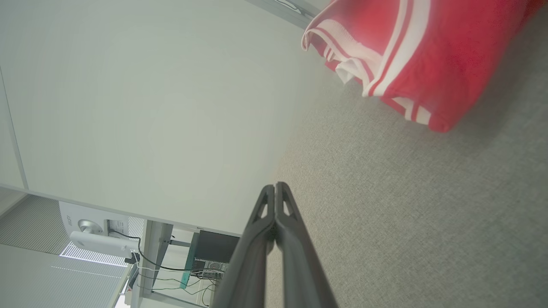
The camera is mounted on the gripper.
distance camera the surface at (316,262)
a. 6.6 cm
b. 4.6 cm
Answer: a
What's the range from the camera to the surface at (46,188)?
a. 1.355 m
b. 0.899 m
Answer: b
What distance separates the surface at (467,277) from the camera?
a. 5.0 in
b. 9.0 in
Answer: a
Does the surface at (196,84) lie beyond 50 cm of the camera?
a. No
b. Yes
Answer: b
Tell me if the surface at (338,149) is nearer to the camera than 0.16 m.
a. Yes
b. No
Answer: b
